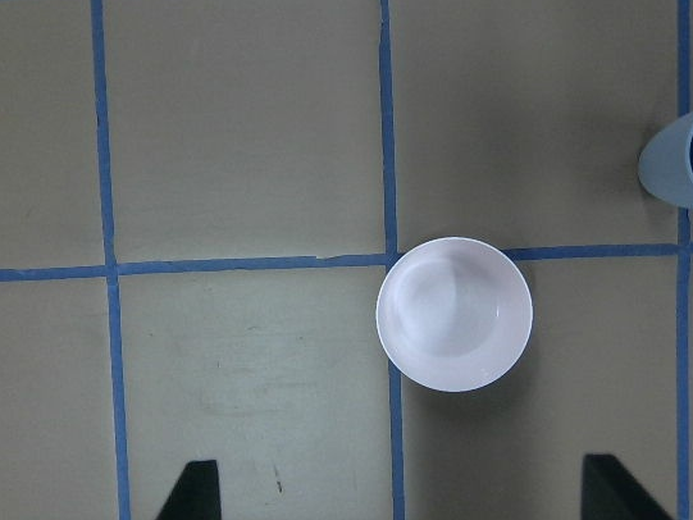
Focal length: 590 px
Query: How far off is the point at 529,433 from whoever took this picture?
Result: 50 cm.
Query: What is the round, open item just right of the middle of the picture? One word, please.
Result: Bowl
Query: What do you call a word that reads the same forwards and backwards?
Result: A palindrome
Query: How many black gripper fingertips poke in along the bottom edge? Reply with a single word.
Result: Two
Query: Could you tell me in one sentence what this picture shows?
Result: A view from above of a pale pink bowl on a grayish surface marked with a grid of blue tape, with a light blue cup partly in view at the right edge and two dark gripper tips at the bottom.
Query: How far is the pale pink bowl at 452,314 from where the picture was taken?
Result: 50 cm.
